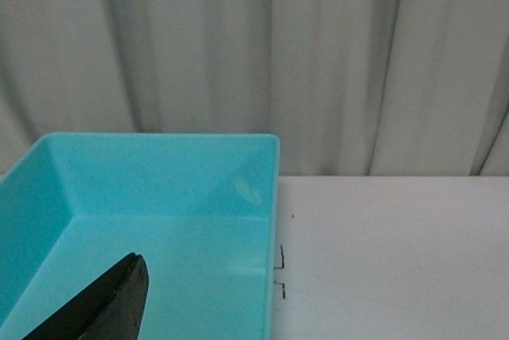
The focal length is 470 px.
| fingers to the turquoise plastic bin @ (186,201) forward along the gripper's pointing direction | 34cm |
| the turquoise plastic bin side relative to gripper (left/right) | left |
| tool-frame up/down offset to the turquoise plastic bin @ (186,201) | down: 23cm |
